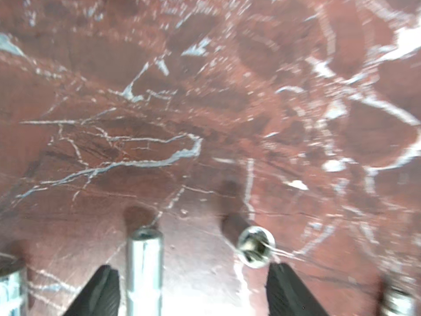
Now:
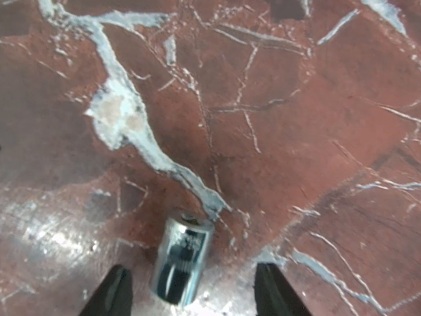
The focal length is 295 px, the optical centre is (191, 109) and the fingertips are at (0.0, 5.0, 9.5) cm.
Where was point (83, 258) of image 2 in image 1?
out of view
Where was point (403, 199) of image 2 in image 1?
[65, 191]
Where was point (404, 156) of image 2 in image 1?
[55, 155]
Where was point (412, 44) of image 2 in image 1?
[33, 61]
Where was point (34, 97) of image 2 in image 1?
out of view
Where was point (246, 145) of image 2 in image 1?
out of view
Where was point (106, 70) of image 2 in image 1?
out of view
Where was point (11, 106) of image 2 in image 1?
out of view
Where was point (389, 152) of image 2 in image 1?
[39, 157]
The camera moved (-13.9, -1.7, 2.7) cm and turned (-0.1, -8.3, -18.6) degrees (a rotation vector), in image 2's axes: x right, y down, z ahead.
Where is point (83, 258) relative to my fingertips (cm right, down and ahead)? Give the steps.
Same point in image 1: out of view, so can't triangulate
Estimated depth ~ 11.2 cm
Right of the camera ~ -4.1 cm
Down from the camera ~ 5.3 cm
From the fingertips = (right, down, depth) - fingertips = (-4.1, 5.3, 11.2) - (0.0, 5.0, 9.5) = (-4.1, 0.3, 1.7) cm
Is that point where the fingertips would close? maybe
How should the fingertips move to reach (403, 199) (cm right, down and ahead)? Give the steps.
Same point in image 1: (65, 191)
Lens distortion: small
With the camera's turn undone = (65, 191) rotated by (0.1, 8.3, 18.6) degrees = (94, 151)
Disparity in x = 94 - 403 = -309 px
Pixels from centre = 94 - 191 = -97 px
Depth = (focal length * move right - pixels from centre * move ahead) / disparity = (295 * (-13.9) - (-97) * 2.7) / (-309) = (-4100.5 - (-261.9)) / (-309) = -3838.6 / (-309) = 12.4 cm
Right of the camera ~ 8.9 cm
Down from the camera ~ 3.5 cm
From the fingertips = (right, down, depth) - fingertips = (8.9, 3.5, 12.4) - (0.0, 5.0, 9.5) = (8.9, -1.5, 2.9) cm
Is that point where the fingertips would close? no
